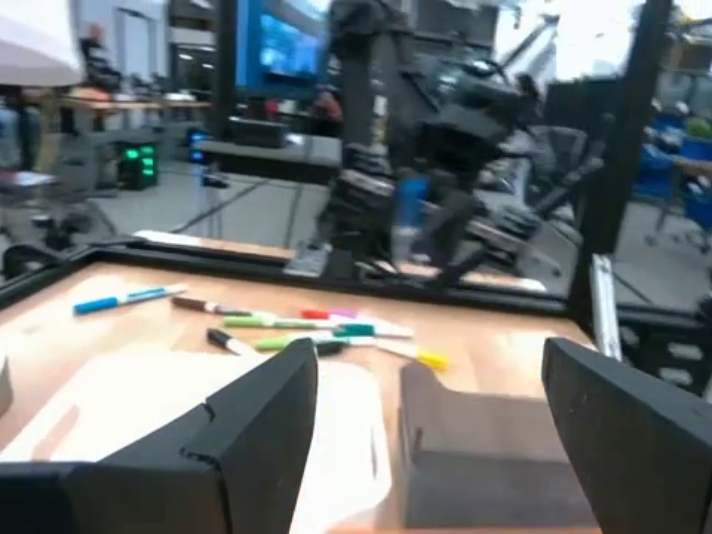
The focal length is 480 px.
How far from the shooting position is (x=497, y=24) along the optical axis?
4.74 metres

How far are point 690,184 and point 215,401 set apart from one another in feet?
19.09

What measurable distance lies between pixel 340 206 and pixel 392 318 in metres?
0.18

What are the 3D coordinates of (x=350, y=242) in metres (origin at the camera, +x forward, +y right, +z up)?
(0.728, -0.007, 0.037)

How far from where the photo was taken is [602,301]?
0.64 metres

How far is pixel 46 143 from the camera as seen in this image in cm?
438.7

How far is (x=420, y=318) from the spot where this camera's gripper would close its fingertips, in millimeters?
562

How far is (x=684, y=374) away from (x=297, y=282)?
0.60 metres

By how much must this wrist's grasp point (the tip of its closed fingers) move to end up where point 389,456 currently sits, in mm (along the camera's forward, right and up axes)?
(281, 11, -135)

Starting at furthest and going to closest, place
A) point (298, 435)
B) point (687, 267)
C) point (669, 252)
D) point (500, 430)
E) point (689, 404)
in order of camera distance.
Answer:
point (669, 252) > point (687, 267) > point (500, 430) > point (298, 435) > point (689, 404)

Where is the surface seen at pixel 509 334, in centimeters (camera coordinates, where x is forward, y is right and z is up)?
(64.1, 20.9, -9.2)

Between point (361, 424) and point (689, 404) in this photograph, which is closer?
point (689, 404)

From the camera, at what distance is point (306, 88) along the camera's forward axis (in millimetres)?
1374

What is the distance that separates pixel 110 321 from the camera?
56.1 centimetres

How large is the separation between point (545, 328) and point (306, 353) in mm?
641

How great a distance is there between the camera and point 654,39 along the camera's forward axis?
1.916 feet

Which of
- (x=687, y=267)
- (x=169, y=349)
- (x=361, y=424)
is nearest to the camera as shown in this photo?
(x=361, y=424)

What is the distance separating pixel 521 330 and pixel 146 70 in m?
5.70

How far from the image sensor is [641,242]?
4.99m

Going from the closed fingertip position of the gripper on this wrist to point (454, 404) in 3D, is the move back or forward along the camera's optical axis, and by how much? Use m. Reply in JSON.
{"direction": "forward", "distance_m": 0.273}

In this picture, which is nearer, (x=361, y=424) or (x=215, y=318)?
(x=361, y=424)

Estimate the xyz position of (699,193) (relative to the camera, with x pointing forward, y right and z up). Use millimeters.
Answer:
(4600, 3444, 737)

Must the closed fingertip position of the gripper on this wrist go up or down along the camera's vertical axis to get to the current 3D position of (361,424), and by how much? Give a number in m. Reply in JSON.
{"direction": "down", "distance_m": 0.087}

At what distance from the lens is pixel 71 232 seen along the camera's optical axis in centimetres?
246.4

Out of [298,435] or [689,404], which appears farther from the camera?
[298,435]

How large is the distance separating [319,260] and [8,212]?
7.790 feet

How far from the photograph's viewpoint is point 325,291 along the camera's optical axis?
0.71m
